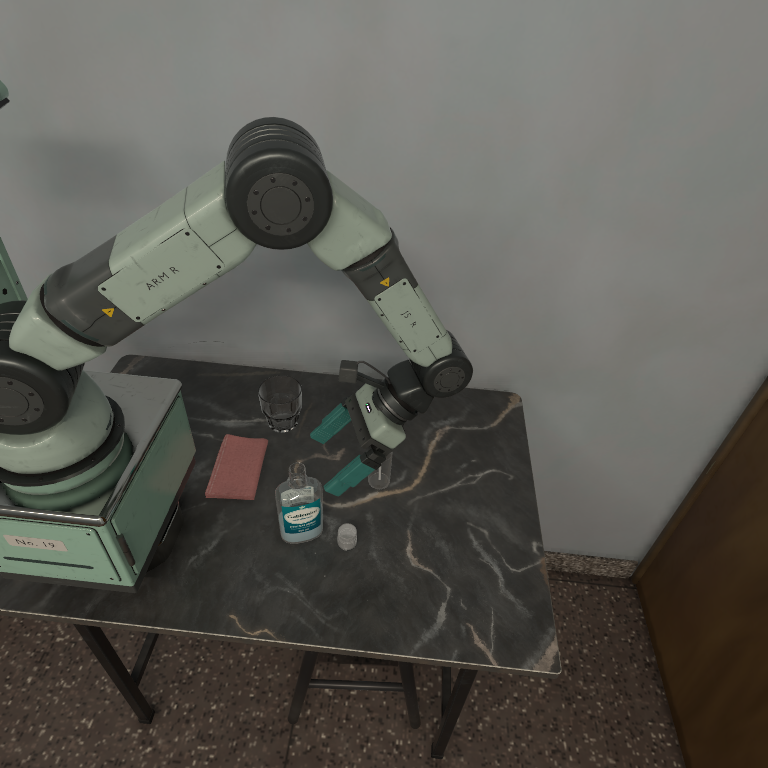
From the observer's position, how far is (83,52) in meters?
0.883

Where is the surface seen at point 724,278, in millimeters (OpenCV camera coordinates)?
(645, -200, 1041)

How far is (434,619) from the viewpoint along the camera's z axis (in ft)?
2.704

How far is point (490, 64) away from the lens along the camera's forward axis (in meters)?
0.844

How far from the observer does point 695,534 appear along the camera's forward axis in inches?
55.11

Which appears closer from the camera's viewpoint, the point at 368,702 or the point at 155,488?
the point at 155,488

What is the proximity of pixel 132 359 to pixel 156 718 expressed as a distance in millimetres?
895

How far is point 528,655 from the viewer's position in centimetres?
79.2

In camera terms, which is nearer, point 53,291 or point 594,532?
point 53,291

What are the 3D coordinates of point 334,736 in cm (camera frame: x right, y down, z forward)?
(-12.2, 87.0, 135.7)

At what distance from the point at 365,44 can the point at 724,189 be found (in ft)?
2.108

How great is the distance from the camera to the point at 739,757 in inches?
45.41

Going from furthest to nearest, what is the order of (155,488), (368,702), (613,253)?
(368,702)
(613,253)
(155,488)

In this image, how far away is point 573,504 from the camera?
152.2 centimetres

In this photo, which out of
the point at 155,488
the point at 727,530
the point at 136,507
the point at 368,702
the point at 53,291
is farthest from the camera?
the point at 368,702

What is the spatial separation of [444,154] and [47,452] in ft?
2.442

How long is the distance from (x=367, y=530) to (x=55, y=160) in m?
0.874

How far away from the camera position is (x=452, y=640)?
0.802m

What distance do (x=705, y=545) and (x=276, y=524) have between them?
107.1 centimetres

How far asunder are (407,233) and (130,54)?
0.535 meters

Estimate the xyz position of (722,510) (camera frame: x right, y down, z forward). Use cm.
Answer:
(79.8, 29.8, 129.7)

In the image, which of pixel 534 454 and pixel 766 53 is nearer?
pixel 766 53

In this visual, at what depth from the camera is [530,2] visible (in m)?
0.788
